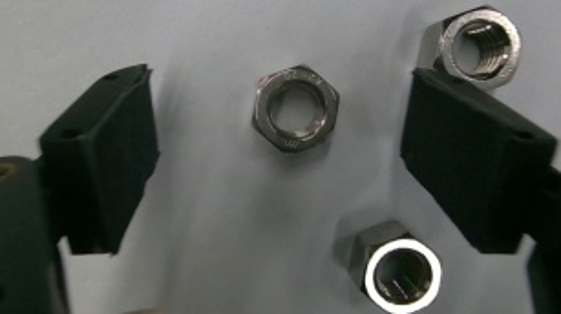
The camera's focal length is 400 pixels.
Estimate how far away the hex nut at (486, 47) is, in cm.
9.9
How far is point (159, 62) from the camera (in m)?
0.11
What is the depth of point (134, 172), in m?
0.09
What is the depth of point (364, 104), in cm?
11.2
